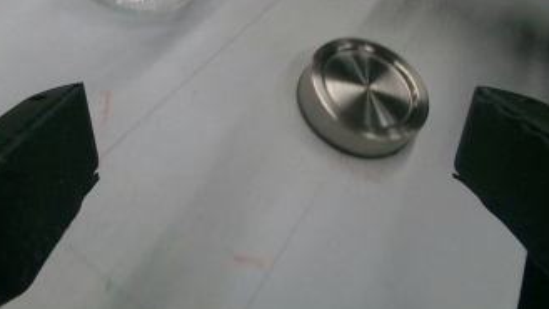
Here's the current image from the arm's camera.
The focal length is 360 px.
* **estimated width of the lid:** 3 inches
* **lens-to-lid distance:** 8 inches
